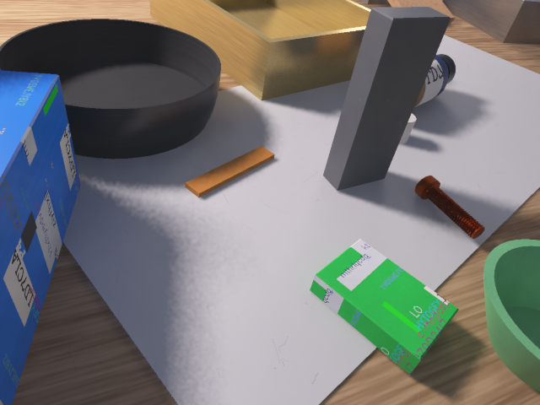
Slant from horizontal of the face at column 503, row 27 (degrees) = 90
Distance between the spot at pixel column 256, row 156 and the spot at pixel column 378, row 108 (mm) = 86
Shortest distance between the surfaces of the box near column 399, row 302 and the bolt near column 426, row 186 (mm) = 64
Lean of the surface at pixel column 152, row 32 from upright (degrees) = 2
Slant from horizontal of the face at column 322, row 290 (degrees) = 90
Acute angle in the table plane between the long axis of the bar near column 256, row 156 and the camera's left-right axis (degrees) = 48
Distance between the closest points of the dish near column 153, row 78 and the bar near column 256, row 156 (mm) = 33
